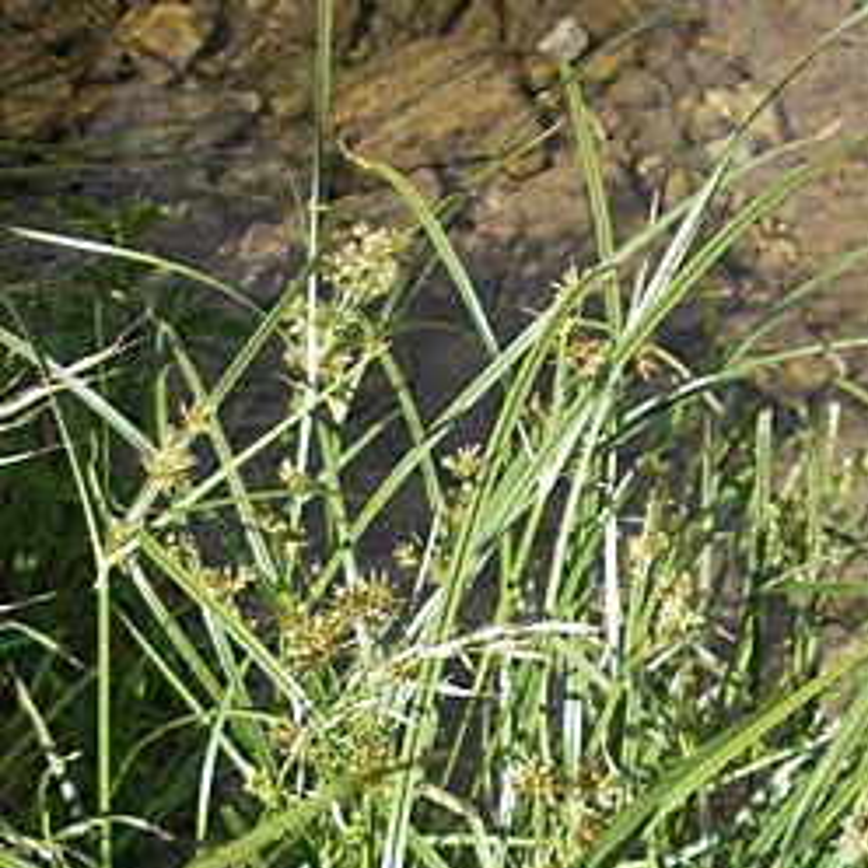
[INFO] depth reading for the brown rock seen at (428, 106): 3.38 metres.
